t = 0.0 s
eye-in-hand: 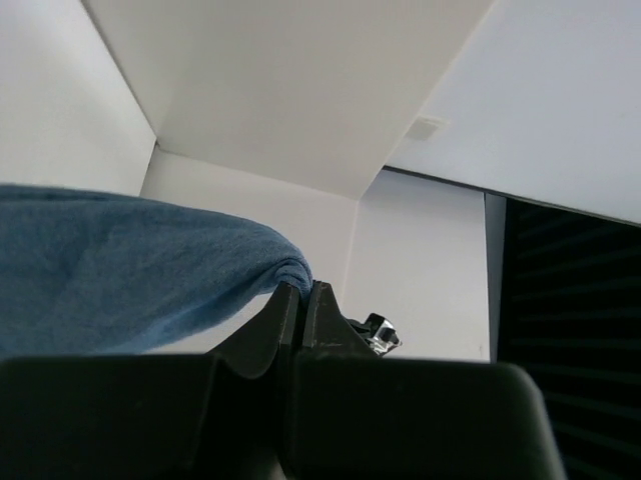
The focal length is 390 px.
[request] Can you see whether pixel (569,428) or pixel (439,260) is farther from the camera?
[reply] pixel (569,428)
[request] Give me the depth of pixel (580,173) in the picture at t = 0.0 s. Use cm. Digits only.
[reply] 86.0
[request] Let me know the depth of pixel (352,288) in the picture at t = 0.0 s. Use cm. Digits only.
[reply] 102.3
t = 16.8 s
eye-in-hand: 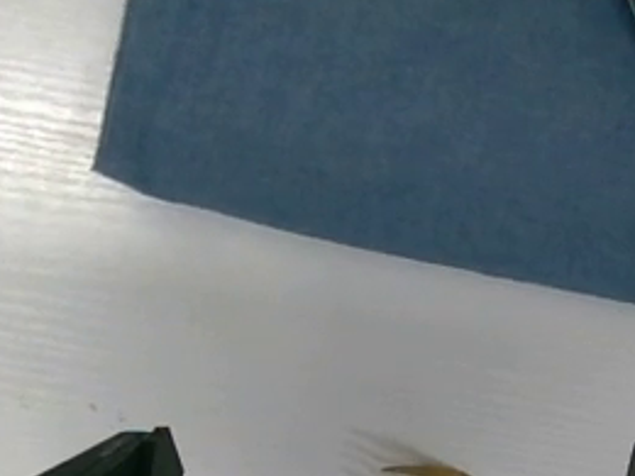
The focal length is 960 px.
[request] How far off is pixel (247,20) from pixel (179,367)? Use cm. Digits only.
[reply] 13.7
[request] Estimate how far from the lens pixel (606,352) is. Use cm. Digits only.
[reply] 41.3
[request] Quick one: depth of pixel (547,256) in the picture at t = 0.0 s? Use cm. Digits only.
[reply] 250.5
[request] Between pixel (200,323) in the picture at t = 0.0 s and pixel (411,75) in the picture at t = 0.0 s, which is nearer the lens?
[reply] pixel (200,323) in the picture at t = 0.0 s
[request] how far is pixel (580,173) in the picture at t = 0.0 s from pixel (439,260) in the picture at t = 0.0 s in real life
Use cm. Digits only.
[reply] 38.2
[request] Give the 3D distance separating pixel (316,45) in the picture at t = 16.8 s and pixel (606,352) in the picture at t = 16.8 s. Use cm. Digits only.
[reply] 18.1
